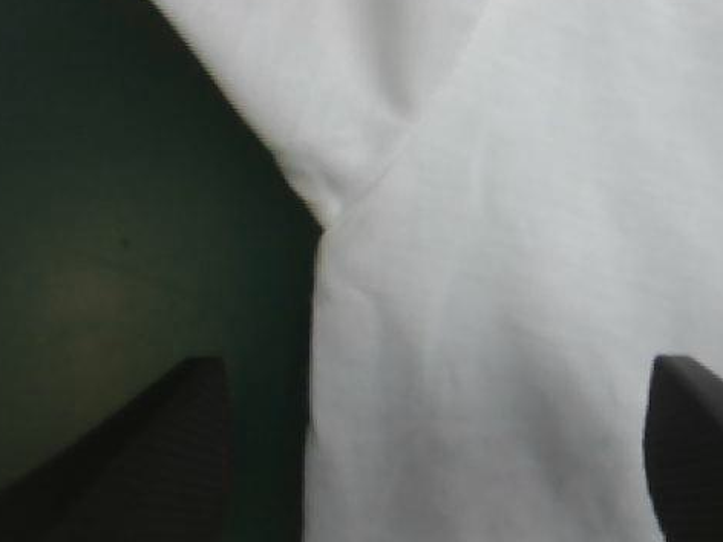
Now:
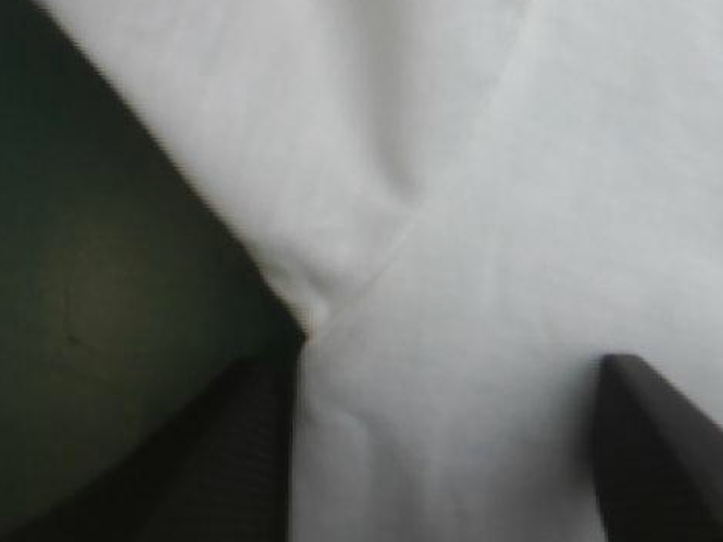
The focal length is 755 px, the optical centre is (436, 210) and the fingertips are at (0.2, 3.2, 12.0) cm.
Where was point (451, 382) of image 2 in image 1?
[445, 268]
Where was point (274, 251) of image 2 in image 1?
[298, 156]
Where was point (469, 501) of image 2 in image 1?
[461, 370]
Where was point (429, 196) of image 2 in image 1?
[424, 113]
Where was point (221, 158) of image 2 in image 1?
[256, 80]
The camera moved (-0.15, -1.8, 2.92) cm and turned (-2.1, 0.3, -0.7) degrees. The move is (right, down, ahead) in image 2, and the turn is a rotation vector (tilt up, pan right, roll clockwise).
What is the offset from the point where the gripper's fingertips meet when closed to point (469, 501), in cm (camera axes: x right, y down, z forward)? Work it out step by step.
Match in image 1: (461, 370)
Lens distortion: small
Without the rotation = (461, 370) rotated by (2.1, -0.3, 0.7) degrees = (455, 342)
Shift in y = 342 - 501 = -159 px
Pixels from centre = 342 - 210 = 132 px
Depth = (focal length · move down - pixels from centre · move ahead) / shift = (755 · (-1.8) - 132 · 2.92) / (-159) = (-1359 - 385.44) / (-159) = -1744.44 / (-159) = 11.0 cm
Right of the camera = (x - centre x) · depth / focal length = (469 - 436) · 11.0 / 755 = 0.5 cm
Down from the camera = (y - centre y) · depth / focal length = (501 - 210) · 11.0 / 755 = 4.2 cm
From the fingertips = (right, down, depth) - fingertips = (0.5, 4.2, 11.0) - (0.2, 3.2, 12.0) = (0.3, 1.0, -1.0) cm
Would closing now pinch that exact spot? yes
